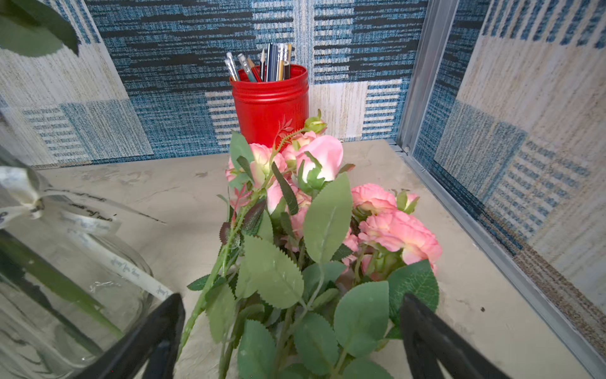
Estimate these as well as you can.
Question: Distance the end effector must still advance to draw even with the vase at (65, 278), in inches? Format: JSON
Answer: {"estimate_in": 1.9}

Question: Should the end effector go left or right so it's aligned with the vase at (65, 278)? Format: JSON
Answer: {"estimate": "left"}

